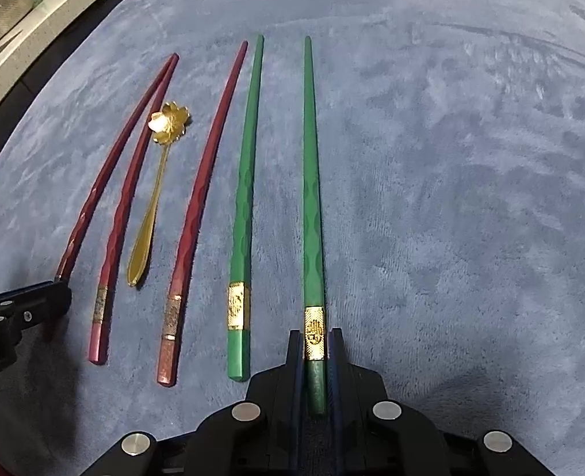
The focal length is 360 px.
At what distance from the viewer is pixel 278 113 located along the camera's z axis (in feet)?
0.652

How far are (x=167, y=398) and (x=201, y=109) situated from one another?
0.174 m

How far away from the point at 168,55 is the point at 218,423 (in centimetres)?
30.2

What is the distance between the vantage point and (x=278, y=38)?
24.2 centimetres

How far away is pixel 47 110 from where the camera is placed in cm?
30.8

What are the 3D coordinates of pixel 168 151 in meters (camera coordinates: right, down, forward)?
(-0.077, -0.054, 0.207)

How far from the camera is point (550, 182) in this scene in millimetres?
138

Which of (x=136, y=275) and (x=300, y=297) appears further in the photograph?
(x=136, y=275)

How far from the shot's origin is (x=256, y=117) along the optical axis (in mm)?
201

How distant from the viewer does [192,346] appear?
0.475 feet

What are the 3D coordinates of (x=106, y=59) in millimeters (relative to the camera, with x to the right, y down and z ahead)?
(-206, -196, 318)

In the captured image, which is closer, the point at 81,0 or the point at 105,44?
the point at 105,44

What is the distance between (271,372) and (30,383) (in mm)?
170

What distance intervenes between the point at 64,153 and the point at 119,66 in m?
0.112

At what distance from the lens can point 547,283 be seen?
0.119 meters

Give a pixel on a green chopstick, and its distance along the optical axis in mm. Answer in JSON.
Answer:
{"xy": [311, 190], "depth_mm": 164}

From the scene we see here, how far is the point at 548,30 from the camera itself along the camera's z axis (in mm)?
195

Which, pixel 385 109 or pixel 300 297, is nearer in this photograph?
pixel 300 297
